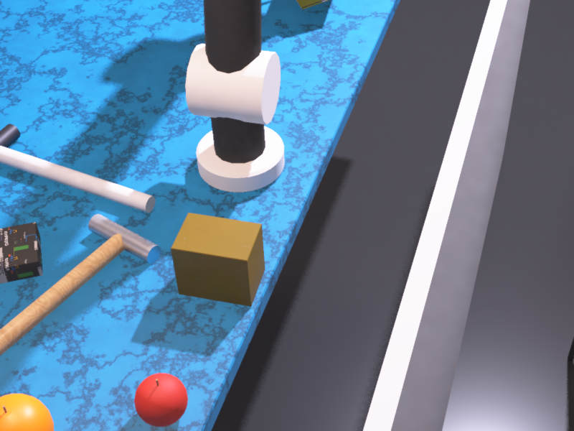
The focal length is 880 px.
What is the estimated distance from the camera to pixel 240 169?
49.86 inches

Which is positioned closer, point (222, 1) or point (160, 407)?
point (160, 407)

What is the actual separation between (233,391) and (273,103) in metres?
0.930

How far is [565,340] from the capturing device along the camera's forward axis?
6.743 feet

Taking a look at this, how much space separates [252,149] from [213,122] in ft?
0.224

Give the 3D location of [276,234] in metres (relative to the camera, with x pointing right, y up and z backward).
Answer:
(-0.014, -0.026, -1.217)

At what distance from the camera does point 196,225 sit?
3.646ft

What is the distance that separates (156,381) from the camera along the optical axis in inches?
37.98

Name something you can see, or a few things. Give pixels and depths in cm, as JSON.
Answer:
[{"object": "box", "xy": [219, 258], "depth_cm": 107.5}]

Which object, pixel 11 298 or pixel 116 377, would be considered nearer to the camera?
pixel 116 377

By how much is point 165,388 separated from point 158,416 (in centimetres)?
3.0

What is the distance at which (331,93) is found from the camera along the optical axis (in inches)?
57.27

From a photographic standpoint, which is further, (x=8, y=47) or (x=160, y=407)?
(x=8, y=47)

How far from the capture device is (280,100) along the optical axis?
4.740ft

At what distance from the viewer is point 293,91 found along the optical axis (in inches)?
57.58

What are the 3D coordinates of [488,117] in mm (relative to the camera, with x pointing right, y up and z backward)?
(287, 139, -1253)

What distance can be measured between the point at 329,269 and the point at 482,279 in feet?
1.257

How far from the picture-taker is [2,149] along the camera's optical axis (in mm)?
1335
